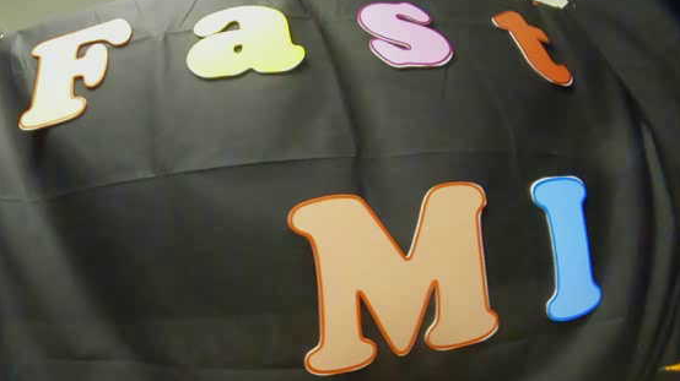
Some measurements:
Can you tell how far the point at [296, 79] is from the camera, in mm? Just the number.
795
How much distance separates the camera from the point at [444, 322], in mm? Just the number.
606
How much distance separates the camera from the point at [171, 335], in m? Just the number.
0.544
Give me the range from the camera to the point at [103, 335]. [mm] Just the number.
527
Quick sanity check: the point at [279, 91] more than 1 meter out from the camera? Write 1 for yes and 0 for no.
0
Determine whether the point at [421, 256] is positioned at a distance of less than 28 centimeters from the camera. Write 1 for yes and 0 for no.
0
